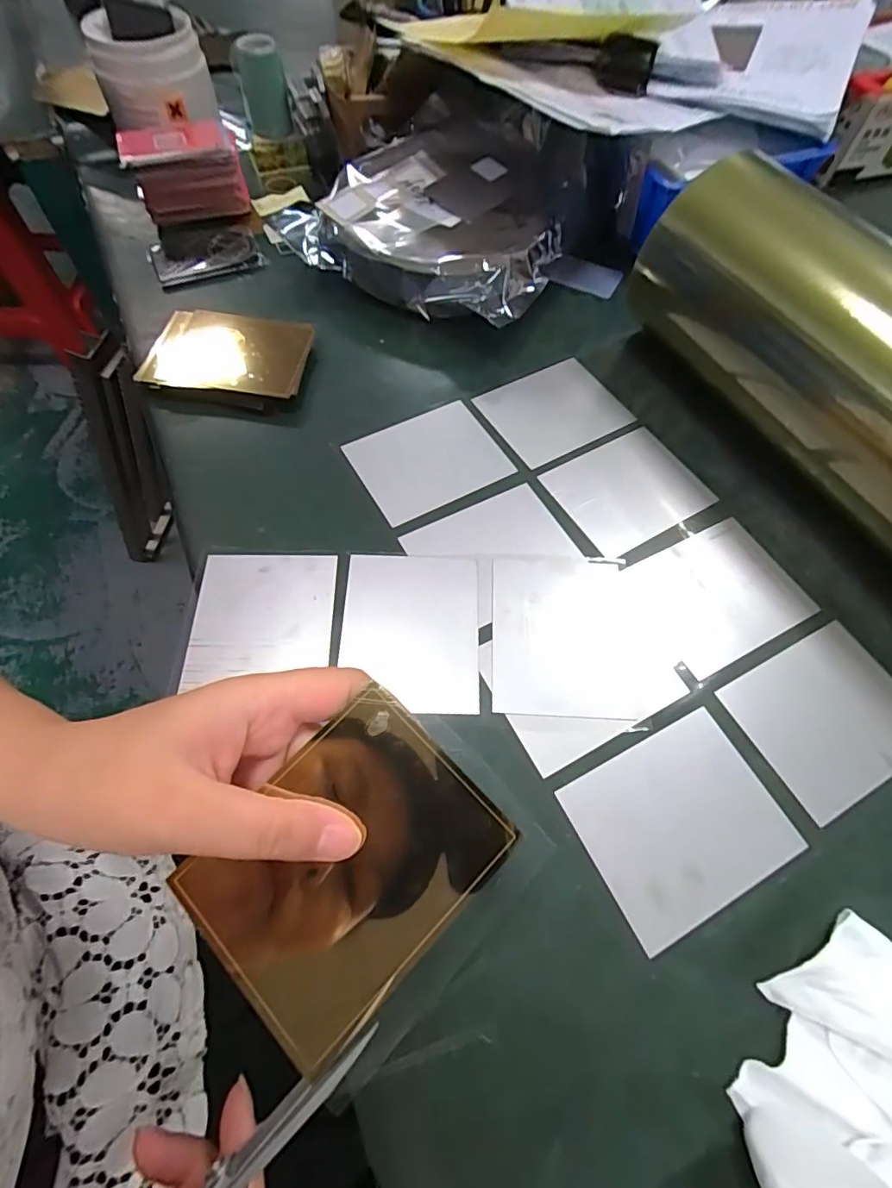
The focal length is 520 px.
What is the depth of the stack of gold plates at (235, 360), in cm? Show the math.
Opposite edges: (152, 345), (307, 363)
Real size ≈ 11.8 cm
Size in the image = √((307 - 152)² + (363 - 345)²) = 156 px
Depth = focal length · real size / size in the image = 520 · 11.8 / 156 = 39.3 cm
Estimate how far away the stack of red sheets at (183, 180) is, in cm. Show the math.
Opposite edges: (121, 165), (238, 151)
Real size ≈ 10.7 cm
Size in the image = √((238 - 121)² + (165 - 151)²) = 118 px
Depth = focal length · real size / size in the image = 520 · 10.7 / 118 = 47.2 cm
